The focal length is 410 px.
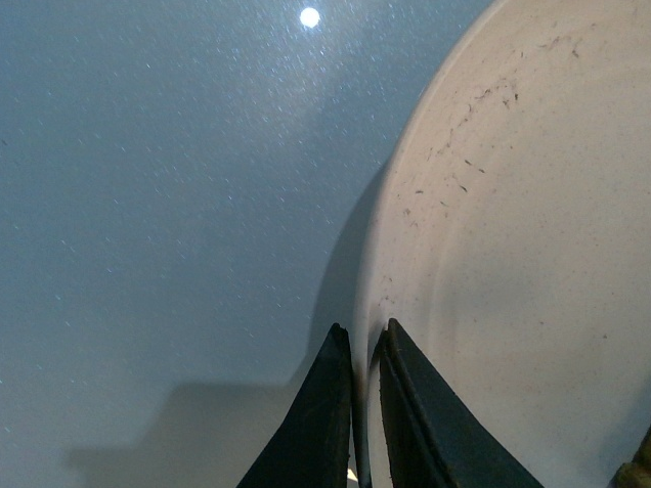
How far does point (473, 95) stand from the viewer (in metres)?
0.106

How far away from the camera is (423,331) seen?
0.107 metres

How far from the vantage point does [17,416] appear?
0.120 m

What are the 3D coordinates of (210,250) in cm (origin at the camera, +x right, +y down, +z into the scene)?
(-3.5, 0.2, 12.5)

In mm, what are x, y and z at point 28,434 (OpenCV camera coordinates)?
(-90, 57, 121)

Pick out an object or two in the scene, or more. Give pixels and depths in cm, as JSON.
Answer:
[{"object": "plate", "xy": [530, 255], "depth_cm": 11.4}]

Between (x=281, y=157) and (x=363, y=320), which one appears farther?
(x=281, y=157)

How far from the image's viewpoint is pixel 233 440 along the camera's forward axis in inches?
5.04

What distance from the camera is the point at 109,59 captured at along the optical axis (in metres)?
0.122

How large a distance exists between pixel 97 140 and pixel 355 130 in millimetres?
79

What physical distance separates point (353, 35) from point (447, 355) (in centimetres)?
10.3

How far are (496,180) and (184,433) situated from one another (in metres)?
0.120

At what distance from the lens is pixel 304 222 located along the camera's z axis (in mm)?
129

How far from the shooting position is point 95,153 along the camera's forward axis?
121 mm

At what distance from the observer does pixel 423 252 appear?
0.349ft

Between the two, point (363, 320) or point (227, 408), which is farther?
point (227, 408)
